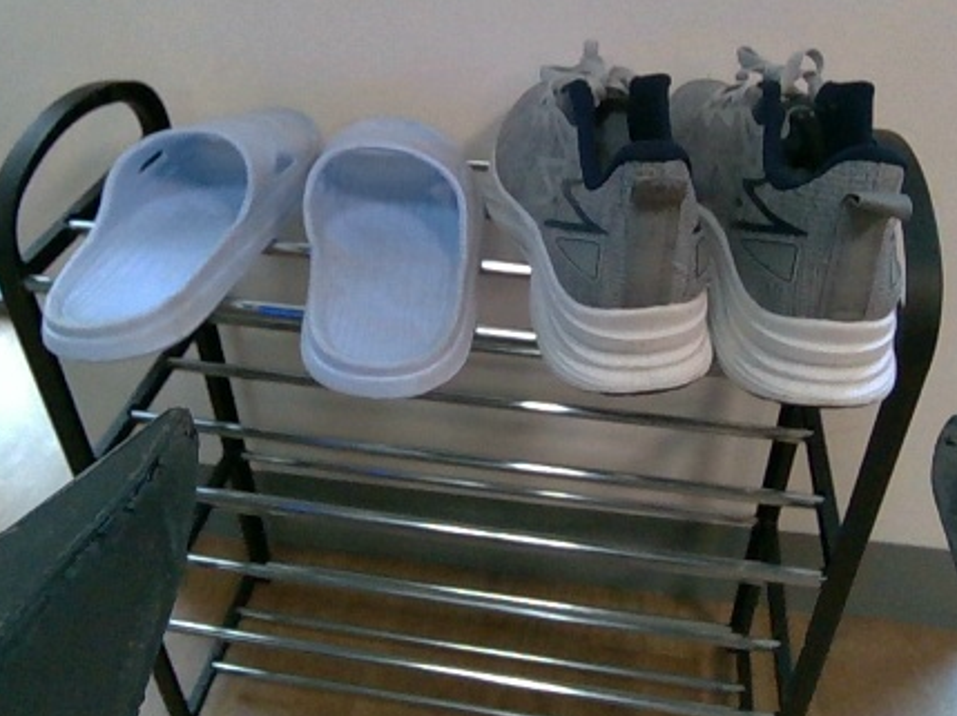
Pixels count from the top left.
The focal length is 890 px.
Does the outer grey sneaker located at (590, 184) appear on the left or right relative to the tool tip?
right

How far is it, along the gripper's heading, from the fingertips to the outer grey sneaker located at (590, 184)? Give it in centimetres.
26.0 cm

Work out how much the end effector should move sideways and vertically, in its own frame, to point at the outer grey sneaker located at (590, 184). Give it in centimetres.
right by 3.1 cm, down by 9.7 cm

